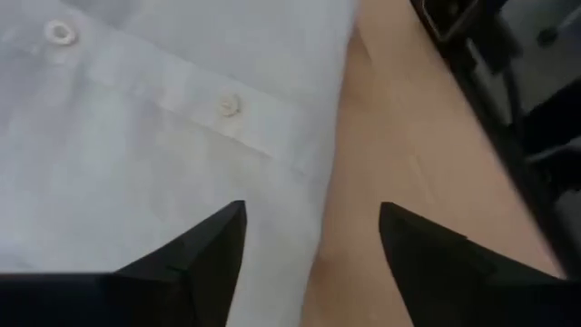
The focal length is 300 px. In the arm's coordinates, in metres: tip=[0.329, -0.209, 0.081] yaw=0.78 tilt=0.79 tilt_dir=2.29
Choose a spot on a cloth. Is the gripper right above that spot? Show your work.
Cloth: pixel (83, 153)
Going straight down, the gripper lands at: (304, 248)
Offset right in the picture ≈ -0.129 m
Offset up in the picture ≈ 0.049 m
Picture right, in the arm's axes = (cos(yaw), sin(yaw)) = (cos(0.78), sin(0.78)) = (0.711, 0.703)
Picture up, in the arm's axes = (-sin(yaw), cos(yaw)) = (-0.703, 0.711)
Move = offset right × picture right + offset up × picture up = -0.129 × (0.711, 0.703) + 0.049 × (-0.703, 0.711) = (-0.126, -0.056) m
New position = tip + move = (0.329, -0.209) + (-0.126, -0.056) = (0.203, -0.265) m
Distance to move = √((-0.126)² + (-0.056)²) = 0.138 m
Lined up (within 0.02 m)? 0.138 ≥ 0.02, so no
